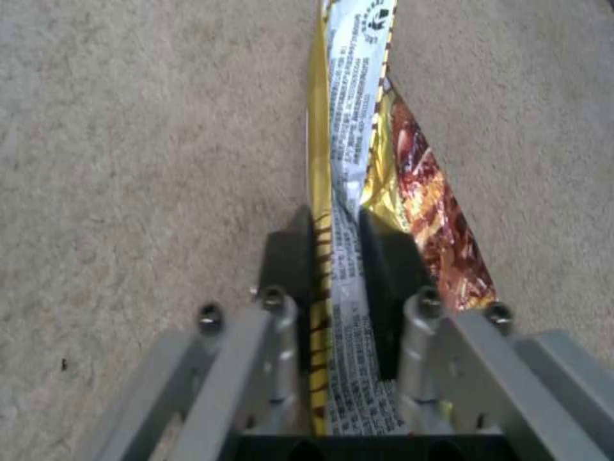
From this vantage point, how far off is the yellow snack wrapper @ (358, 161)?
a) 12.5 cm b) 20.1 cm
a)

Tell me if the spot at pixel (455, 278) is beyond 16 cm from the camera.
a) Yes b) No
b)

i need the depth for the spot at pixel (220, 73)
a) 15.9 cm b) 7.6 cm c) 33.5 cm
a)

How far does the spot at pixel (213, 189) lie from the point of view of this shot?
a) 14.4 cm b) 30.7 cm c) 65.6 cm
a)

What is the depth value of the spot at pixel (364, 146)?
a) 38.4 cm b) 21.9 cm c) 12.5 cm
c)

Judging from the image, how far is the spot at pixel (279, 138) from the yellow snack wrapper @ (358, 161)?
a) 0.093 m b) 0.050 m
b)

